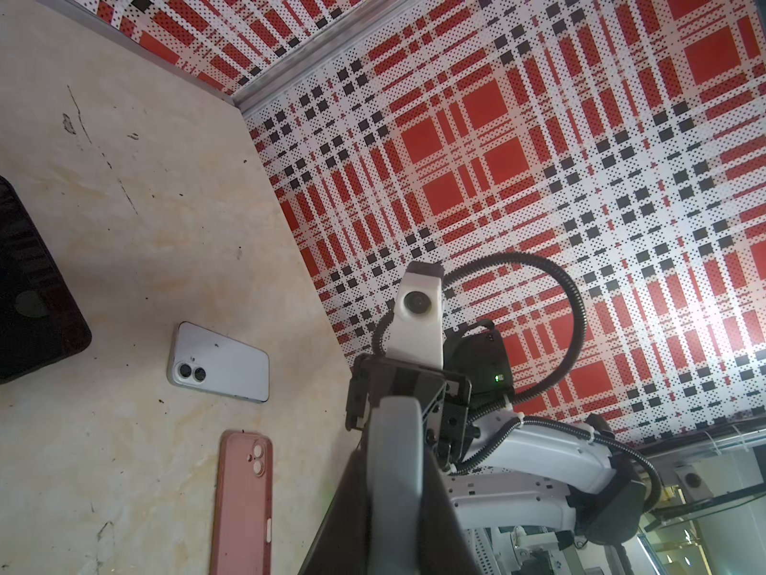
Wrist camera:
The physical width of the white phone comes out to 0.067 m.
